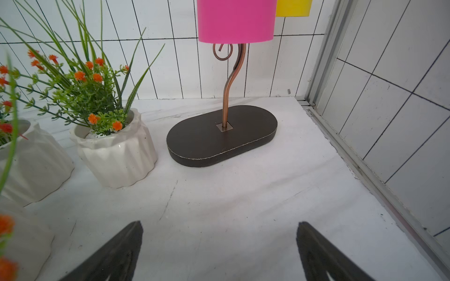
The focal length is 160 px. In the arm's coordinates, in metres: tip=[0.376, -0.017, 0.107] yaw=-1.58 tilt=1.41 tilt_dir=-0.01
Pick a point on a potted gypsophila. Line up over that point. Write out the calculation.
Potted gypsophila: pixel (88, 93)
Spot straight below the gripper: (219, 280)
Gap right in the image: about -0.124 m
Gap up in the image: about 0.096 m
Image right, in the arm's axes = (cos(yaw), sin(yaw)) = (cos(-1.58), sin(-1.58)) = (-0.009, -1.000)
Image up, in the arm's axes = (-sin(yaw), cos(yaw)) = (1.000, -0.009)
Move = gap right * image right + gap up * image up = -0.124 * (-0.009, -1.000) + 0.096 * (1.000, -0.009) = (0.097, 0.123) m
Target = tip + move = (0.376, -0.017) + (0.097, 0.123) = (0.473, 0.106) m
Length of the move = sqrt(0.097^2 + 0.123^2) = 0.157 m
Lined up before the move (within 0.02 m)? 0.157 >= 0.02, so no
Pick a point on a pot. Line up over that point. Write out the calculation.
Pot: pixel (43, 166)
Spot straight below the gripper: (219, 280)
Gap right in the image: about -0.237 m
Gap up in the image: about 0.104 m
Image right, in the arm's axes = (cos(yaw), sin(yaw)) = (cos(-1.58), sin(-1.58)) = (-0.009, -1.000)
Image up, in the arm's axes = (-sin(yaw), cos(yaw)) = (1.000, -0.009)
Move = gap right * image right + gap up * image up = -0.237 * (-0.009, -1.000) + 0.104 * (1.000, -0.009) = (0.106, 0.236) m
Target = tip + move = (0.376, -0.017) + (0.106, 0.236) = (0.482, 0.219) m
Length of the move = sqrt(0.106^2 + 0.236^2) = 0.259 m
Lined up before the move (within 0.02 m)? 0.259 >= 0.02, so no
